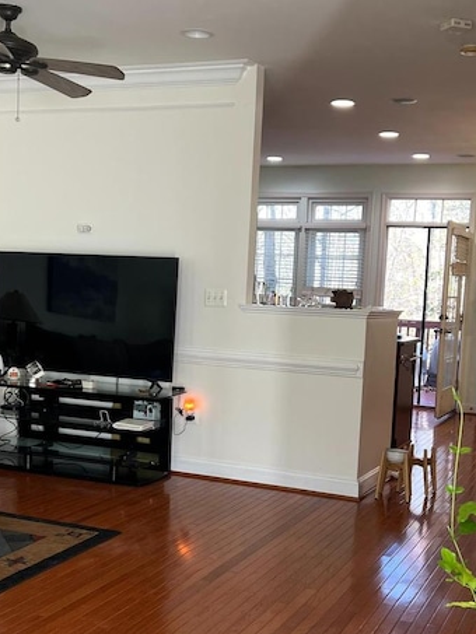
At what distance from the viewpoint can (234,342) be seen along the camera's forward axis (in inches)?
230

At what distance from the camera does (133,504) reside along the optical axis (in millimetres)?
5166

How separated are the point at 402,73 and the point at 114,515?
11.1ft

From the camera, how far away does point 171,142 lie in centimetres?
590

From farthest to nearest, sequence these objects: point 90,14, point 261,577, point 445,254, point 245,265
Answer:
point 445,254 → point 245,265 → point 90,14 → point 261,577

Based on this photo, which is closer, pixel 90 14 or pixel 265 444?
pixel 90 14

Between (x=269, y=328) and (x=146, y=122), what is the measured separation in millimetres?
1667

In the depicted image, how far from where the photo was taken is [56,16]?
4748 mm

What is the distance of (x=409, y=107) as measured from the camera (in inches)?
268

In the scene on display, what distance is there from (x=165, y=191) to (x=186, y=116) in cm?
51

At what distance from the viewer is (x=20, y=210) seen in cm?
642

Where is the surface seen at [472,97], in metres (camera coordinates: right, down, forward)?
(1.72, -1.61, 6.37)

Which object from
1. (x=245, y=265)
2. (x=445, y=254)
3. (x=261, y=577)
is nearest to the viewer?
(x=261, y=577)

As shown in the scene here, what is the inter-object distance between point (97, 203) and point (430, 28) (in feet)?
8.60

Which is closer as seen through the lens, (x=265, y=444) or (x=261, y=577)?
(x=261, y=577)

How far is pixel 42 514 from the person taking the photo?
4836 mm

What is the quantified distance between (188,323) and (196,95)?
5.05 feet

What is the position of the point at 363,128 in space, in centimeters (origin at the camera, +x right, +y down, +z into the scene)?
(113, -170, 781)

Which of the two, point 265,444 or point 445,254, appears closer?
point 265,444

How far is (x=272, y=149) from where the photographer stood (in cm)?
940

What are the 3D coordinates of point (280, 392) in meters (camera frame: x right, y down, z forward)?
(0.29, 0.51, 5.72)

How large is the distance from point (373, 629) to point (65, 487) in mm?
2659

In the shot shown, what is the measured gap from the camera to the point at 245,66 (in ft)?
18.5
